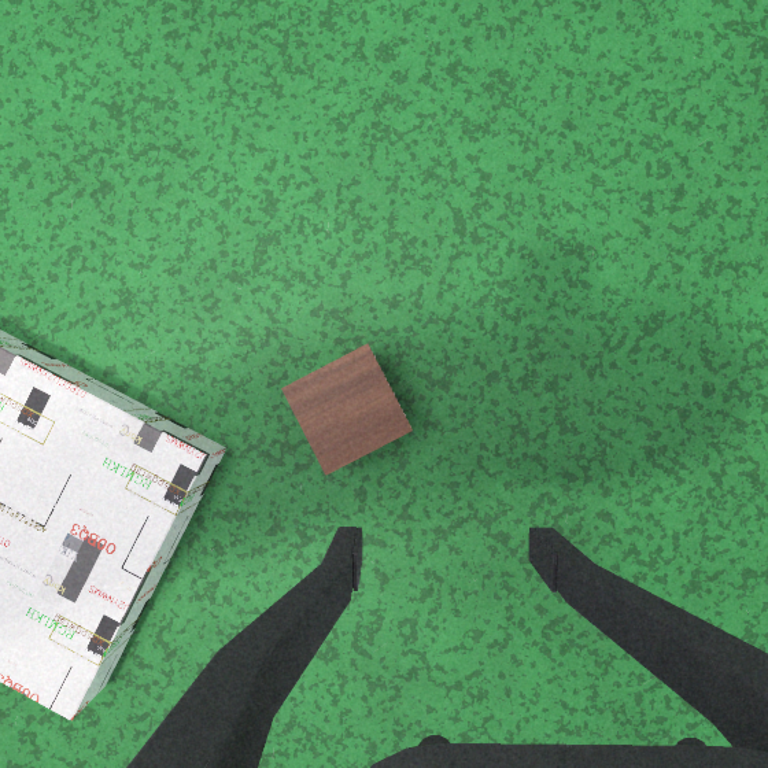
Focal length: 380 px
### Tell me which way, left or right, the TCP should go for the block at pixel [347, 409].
Pretty sure it's left.

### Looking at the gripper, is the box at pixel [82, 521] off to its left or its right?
That's left.

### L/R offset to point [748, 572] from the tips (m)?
0.201 m to the right, approximately.

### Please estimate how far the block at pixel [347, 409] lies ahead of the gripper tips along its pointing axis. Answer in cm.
Roughly 3.7 cm.

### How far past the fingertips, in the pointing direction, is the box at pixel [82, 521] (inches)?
2.3 in forward.

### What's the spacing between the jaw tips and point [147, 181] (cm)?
Roughly 28.4 cm.

